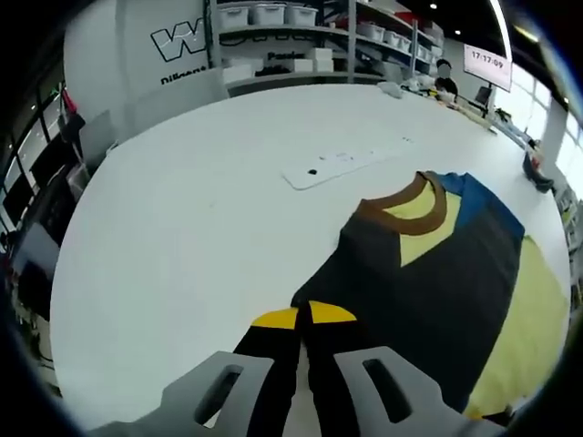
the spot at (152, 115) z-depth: 52.9 centimeters.
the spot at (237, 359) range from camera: 5.4 centimeters.
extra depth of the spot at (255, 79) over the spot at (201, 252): 121.8 centimeters.
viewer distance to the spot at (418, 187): 20.4 centimeters.
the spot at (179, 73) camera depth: 135.1 centimeters.
